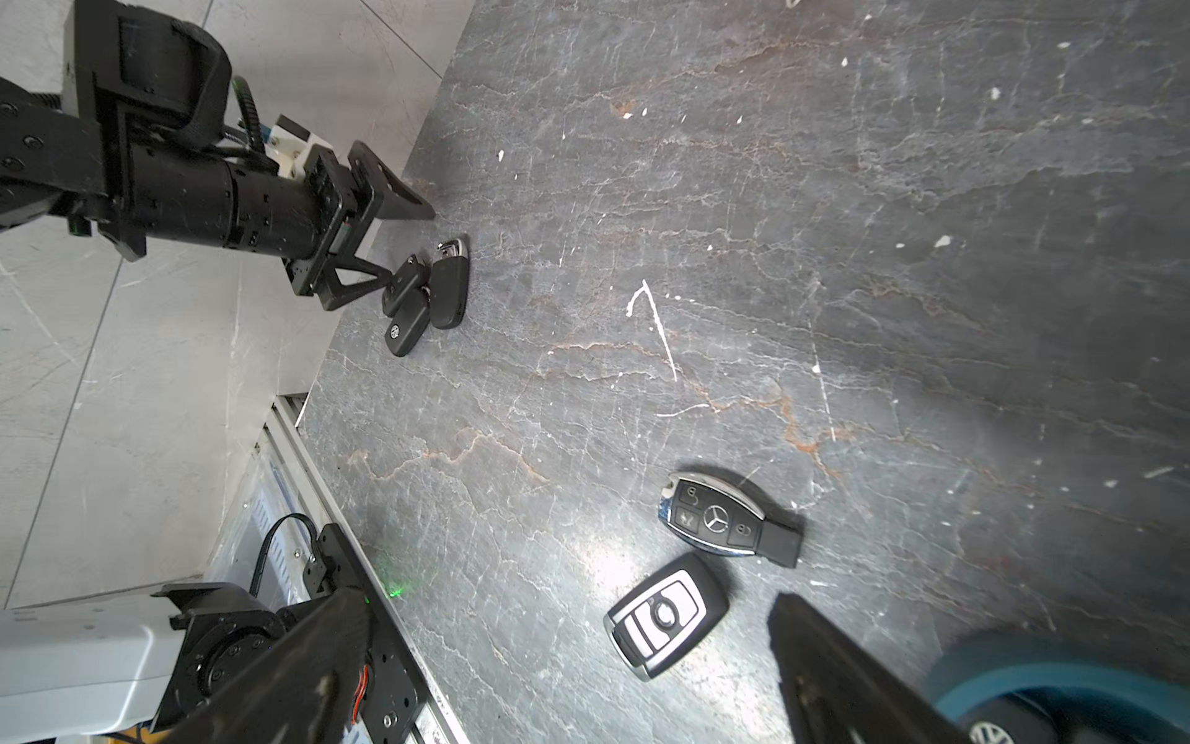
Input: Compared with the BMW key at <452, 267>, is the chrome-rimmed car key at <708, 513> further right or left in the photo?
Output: right
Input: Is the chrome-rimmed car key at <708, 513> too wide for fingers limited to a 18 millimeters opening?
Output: yes
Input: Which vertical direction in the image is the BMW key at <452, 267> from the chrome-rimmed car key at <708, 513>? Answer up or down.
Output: up
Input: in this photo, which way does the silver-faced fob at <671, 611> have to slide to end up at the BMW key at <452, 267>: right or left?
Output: left
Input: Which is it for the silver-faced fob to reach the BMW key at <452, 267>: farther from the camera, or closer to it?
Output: farther
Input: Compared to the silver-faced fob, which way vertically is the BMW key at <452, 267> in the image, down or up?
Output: up
